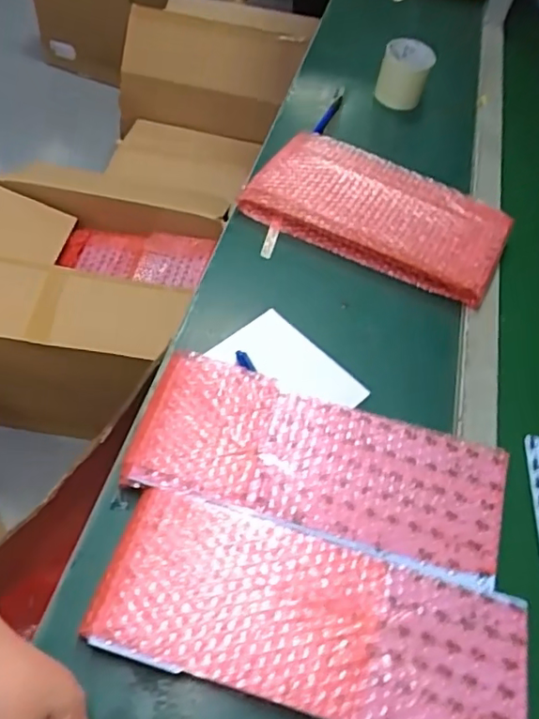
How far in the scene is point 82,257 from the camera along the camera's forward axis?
129.1cm

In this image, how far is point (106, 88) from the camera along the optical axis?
86.46 inches

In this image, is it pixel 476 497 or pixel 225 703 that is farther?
pixel 476 497

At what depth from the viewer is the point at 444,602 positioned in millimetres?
446

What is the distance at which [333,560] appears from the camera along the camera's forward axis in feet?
1.471

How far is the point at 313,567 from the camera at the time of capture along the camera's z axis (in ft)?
1.464

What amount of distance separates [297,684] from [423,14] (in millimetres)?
1172

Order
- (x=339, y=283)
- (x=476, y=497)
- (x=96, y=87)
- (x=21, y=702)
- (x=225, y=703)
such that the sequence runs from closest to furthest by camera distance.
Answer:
(x=21, y=702) → (x=225, y=703) → (x=476, y=497) → (x=339, y=283) → (x=96, y=87)

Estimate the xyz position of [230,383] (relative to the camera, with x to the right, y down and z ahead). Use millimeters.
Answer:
(-36, 22, 523)

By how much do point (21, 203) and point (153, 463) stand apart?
39.15 inches

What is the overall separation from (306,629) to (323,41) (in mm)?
975

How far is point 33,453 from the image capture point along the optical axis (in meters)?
1.332

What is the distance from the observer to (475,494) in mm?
496

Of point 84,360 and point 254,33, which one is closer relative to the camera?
point 84,360

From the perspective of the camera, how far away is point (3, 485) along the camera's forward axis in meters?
1.323

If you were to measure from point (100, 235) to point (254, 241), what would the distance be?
28.77 inches

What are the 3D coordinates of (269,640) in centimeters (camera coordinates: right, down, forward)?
(0.0, 20.2, 41.2)

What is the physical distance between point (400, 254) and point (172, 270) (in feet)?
2.217

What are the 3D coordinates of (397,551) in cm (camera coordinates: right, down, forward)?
(10.5, 15.7, 47.0)

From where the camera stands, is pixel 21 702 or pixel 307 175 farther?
pixel 307 175

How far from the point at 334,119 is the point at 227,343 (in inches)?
18.76

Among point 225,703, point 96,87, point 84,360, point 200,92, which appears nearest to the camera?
point 225,703

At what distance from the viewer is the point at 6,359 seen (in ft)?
3.579
